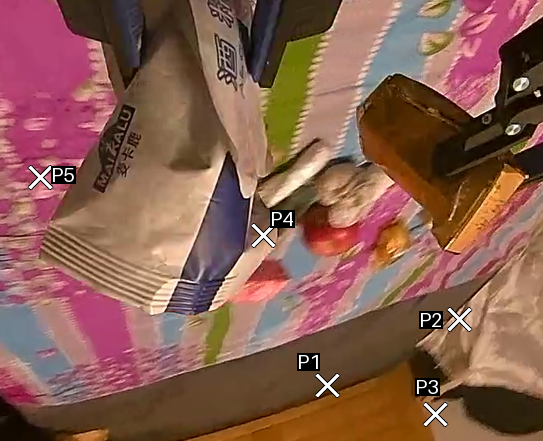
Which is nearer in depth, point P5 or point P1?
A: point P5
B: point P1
A: point P5
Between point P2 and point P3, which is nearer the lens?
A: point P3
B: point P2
B: point P2
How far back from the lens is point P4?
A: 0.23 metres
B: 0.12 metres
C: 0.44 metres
B: 0.12 metres
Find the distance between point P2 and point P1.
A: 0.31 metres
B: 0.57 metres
B: 0.57 metres
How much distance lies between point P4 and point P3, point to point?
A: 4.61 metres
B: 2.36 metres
B: 2.36 metres
